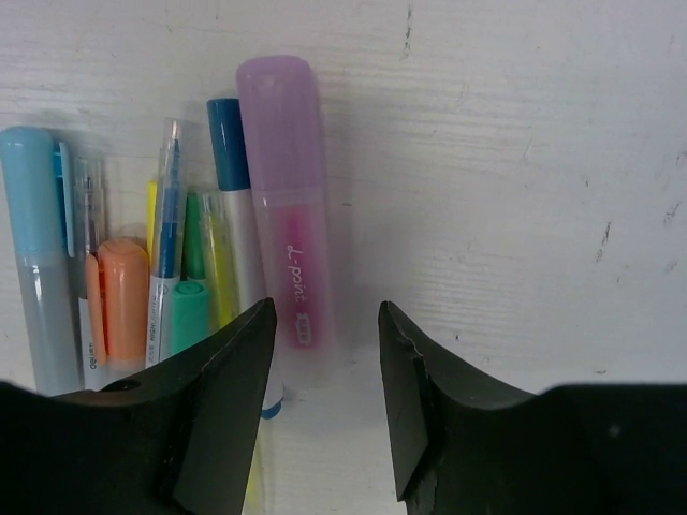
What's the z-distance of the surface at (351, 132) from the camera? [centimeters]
15
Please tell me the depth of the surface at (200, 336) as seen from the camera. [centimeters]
15
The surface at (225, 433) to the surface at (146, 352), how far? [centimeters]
8
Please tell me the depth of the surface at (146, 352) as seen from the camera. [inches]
6
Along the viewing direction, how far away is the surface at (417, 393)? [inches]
3
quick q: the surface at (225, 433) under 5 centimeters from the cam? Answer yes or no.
No
